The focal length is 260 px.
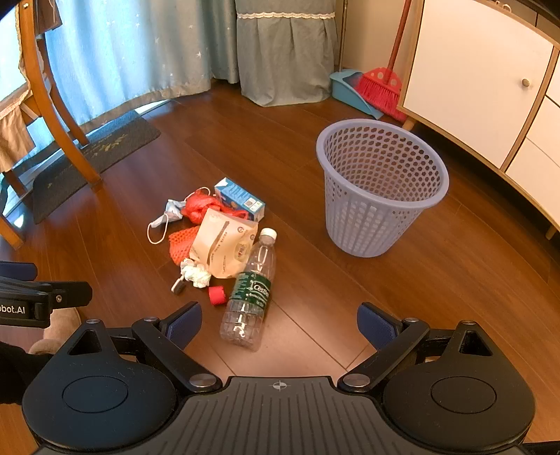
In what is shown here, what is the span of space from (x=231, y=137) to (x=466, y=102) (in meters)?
0.767

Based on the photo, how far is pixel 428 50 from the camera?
0.541 meters

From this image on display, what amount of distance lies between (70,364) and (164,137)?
3.301 feet

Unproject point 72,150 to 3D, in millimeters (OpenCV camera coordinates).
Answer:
(-615, -286, 621)

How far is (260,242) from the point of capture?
1.832 feet

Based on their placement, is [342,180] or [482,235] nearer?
[342,180]

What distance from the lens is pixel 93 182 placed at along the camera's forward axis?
0.749m

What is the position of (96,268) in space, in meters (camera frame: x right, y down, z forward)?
(-0.446, 0.062, 0.576)

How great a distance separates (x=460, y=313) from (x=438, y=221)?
0.860 ft

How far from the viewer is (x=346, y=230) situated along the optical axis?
0.517 meters

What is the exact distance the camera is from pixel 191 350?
1.539ft

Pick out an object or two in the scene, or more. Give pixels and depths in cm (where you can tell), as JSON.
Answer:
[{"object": "blue carton", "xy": [240, 198], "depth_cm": 61.1}, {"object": "beige pouch", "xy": [224, 245], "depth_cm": 52.3}, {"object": "clear plastic bottle", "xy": [250, 291]}, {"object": "lilac mesh bin", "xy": [378, 189]}, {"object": "red cap", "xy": [217, 295], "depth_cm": 50.6}]

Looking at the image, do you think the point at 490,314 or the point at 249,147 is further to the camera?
the point at 249,147

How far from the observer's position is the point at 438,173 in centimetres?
45.9

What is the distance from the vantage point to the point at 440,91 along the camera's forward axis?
23.69 inches

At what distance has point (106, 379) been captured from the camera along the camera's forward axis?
0.170ft

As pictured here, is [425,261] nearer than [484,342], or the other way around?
[484,342]

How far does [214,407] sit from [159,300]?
544mm
